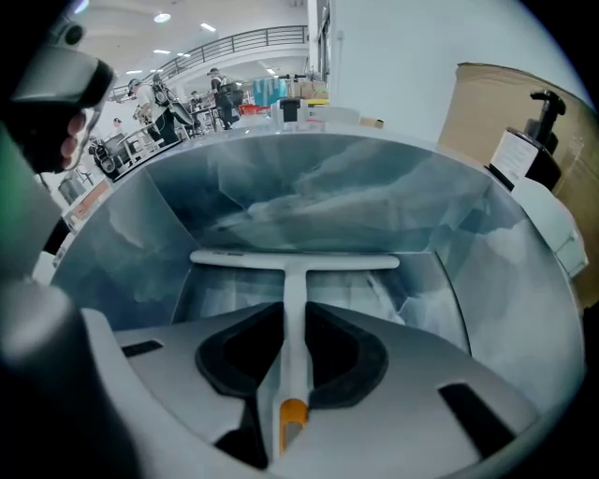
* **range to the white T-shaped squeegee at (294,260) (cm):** 14
